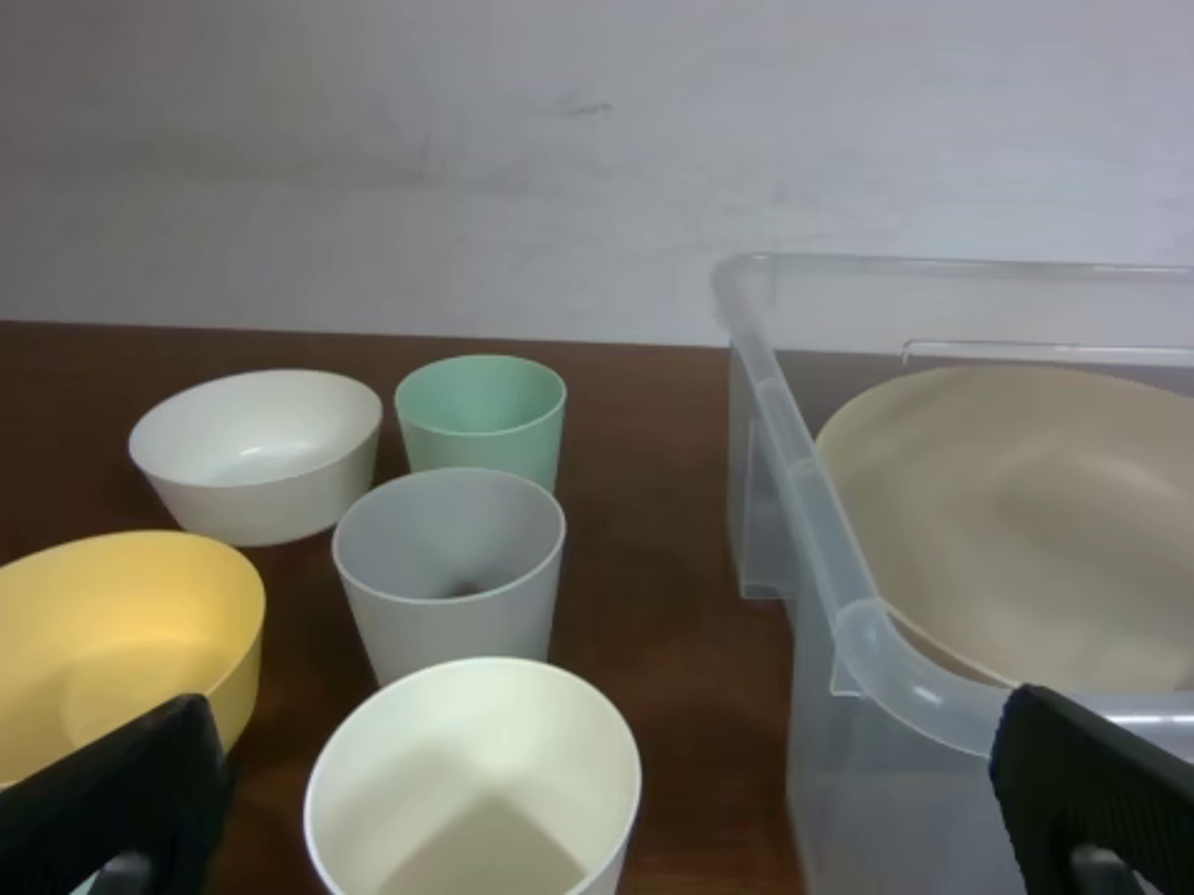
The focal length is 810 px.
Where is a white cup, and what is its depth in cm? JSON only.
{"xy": [476, 771], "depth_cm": 23.2}
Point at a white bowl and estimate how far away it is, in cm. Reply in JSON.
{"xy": [254, 446], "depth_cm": 45.1}
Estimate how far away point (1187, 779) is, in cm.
7.0
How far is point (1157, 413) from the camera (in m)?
0.364
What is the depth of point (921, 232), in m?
0.588
